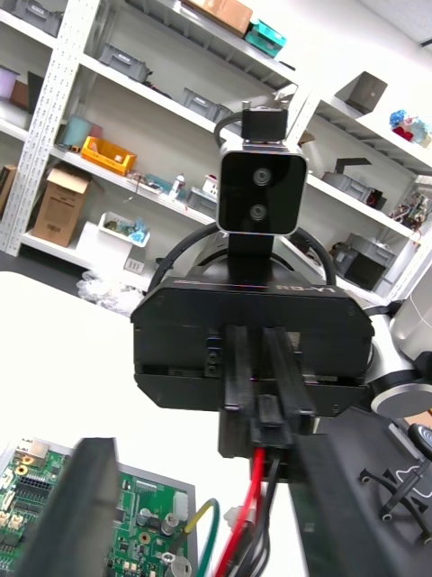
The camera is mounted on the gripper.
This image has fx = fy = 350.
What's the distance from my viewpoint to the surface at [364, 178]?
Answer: About 3.01 m
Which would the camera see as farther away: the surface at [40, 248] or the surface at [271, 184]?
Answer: The surface at [40, 248]
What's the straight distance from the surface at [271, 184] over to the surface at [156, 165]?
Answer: About 2.84 m
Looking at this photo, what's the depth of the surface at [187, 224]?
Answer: About 2.94 m
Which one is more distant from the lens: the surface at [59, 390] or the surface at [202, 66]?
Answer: The surface at [202, 66]
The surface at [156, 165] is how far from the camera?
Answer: About 2.81 m
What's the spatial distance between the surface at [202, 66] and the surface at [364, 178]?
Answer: About 1.60 m
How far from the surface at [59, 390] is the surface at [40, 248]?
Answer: About 2.20 m
